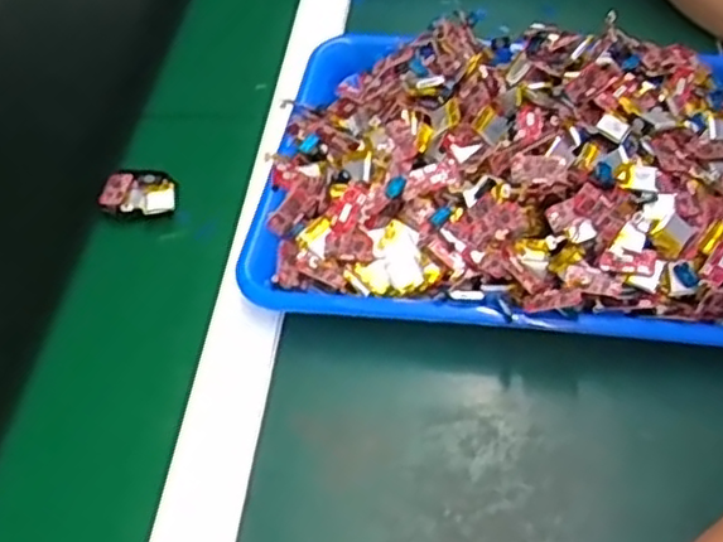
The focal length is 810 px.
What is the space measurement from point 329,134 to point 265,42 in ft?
0.62

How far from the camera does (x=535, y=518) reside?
1.293ft

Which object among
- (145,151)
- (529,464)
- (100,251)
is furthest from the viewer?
(145,151)

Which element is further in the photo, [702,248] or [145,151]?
[145,151]

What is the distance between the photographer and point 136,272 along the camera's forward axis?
51.6 cm

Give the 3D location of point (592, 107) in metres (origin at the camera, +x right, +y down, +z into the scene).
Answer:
(0.144, -0.102, 0.493)

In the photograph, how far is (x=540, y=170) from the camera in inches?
16.96

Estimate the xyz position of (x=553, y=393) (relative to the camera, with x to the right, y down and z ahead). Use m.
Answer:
(0.105, 0.068, 0.440)

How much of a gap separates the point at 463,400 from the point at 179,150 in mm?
276

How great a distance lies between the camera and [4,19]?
89.68 inches

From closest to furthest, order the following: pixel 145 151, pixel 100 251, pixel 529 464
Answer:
pixel 529 464 → pixel 100 251 → pixel 145 151

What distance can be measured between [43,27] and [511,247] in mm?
2104

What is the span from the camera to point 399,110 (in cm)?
51.2

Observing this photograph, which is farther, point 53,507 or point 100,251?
point 100,251

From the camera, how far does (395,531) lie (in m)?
0.40

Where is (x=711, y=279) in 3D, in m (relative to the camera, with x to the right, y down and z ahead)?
(0.186, 0.005, 0.416)

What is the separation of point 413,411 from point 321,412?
49 mm

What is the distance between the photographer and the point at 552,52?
0.54 metres

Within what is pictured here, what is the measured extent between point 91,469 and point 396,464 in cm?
15.4

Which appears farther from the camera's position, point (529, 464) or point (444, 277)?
point (444, 277)

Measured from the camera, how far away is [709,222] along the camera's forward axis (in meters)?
0.42

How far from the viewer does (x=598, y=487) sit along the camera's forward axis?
397 millimetres

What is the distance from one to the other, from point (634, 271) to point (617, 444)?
0.09m
